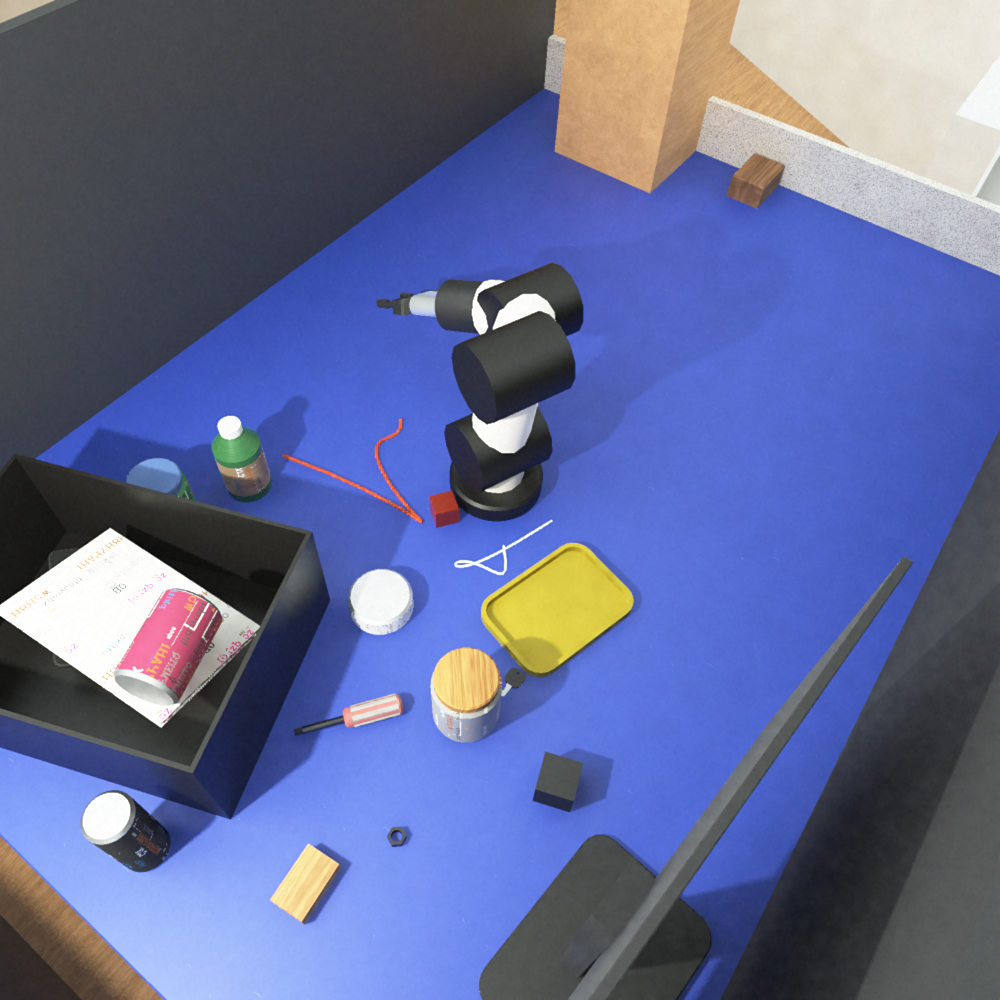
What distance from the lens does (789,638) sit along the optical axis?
3.719 feet

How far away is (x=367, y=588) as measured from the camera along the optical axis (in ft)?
3.66

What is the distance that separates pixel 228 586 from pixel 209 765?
32.4cm

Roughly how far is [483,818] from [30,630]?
1.832 ft

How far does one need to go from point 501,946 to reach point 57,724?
1.944 feet

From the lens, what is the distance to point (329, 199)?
4.965ft

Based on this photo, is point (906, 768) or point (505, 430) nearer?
point (906, 768)

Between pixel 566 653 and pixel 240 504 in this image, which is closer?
pixel 566 653

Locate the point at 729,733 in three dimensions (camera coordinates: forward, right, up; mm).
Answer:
(1054, 288, -293)

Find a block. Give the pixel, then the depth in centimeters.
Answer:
(306, 884), 91.5 centimeters

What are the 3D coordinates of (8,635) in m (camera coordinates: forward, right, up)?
(1.092, -0.638, -0.176)

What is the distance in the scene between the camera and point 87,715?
1.03 m

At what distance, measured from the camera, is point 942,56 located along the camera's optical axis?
8.799 ft

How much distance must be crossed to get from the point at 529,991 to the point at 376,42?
1.41m

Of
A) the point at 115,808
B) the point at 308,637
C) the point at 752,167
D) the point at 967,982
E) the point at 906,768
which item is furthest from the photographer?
the point at 752,167

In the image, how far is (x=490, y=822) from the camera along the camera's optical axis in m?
0.98

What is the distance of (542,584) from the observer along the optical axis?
1165 millimetres

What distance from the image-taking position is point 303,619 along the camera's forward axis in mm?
1051
